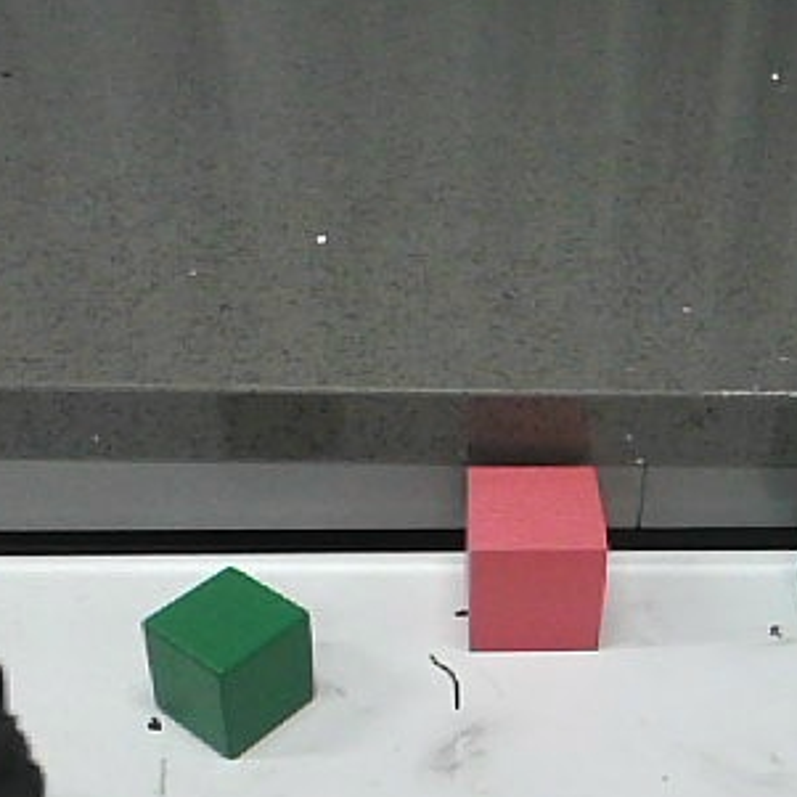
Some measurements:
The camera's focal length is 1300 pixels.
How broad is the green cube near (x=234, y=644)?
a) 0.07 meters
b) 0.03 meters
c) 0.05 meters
a
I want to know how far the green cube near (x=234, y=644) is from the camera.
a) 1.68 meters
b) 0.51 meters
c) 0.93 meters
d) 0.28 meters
b
